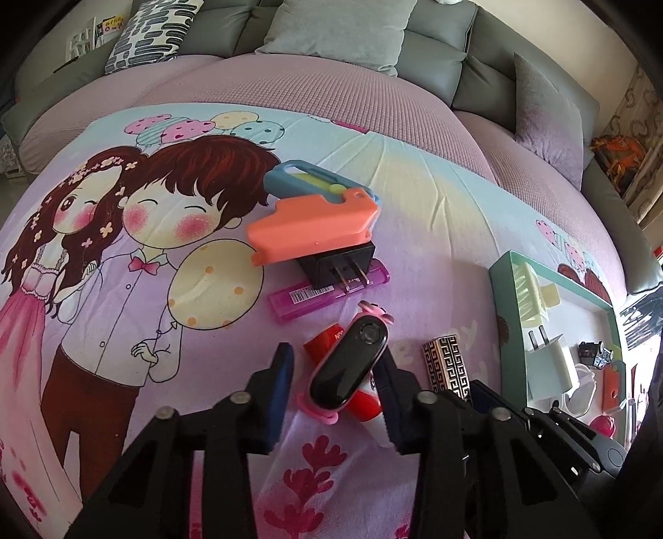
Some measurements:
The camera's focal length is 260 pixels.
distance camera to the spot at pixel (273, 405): 81 mm
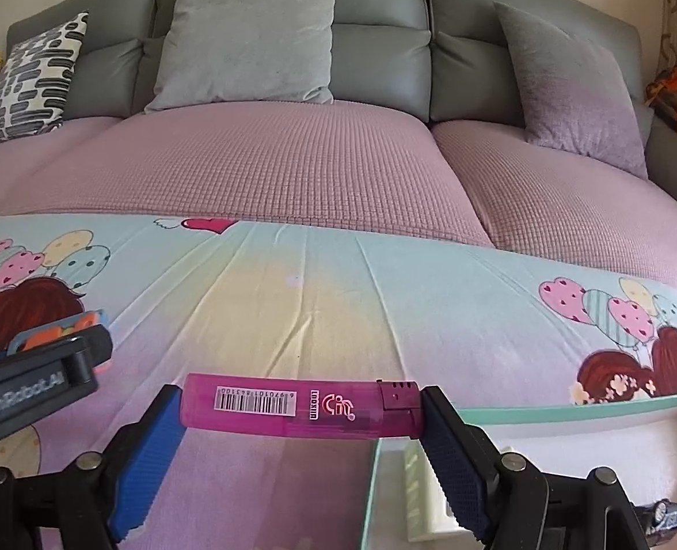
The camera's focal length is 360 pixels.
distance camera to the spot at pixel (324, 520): 137 mm
